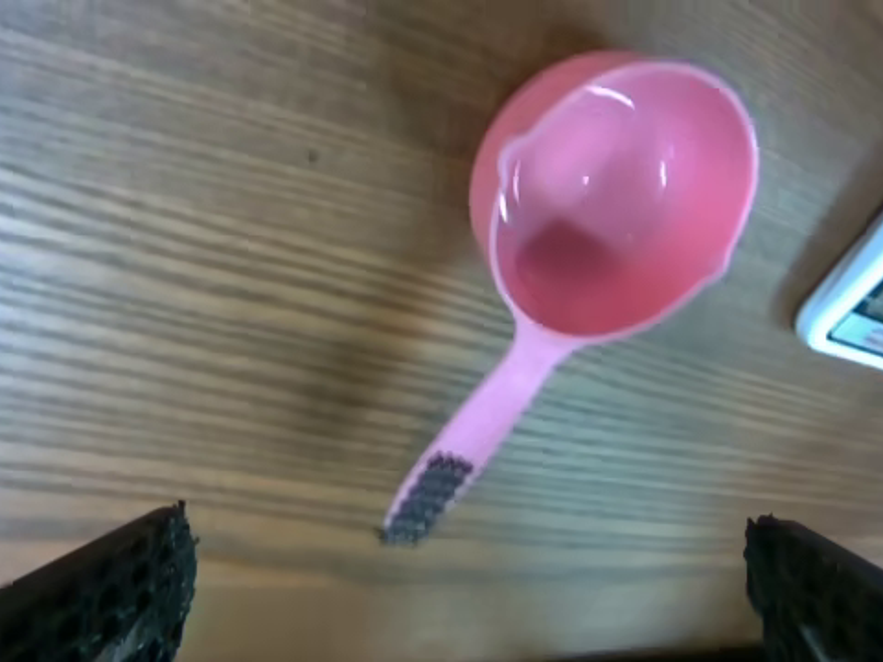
Is the small pink scoop at pixel [617, 173] to the left of the parallel jaws? Reply YES or NO. Answer: NO
gripper goes 2 inches forward, fingertips past the small pink scoop at pixel [617, 173]? Reply YES or NO. Answer: NO
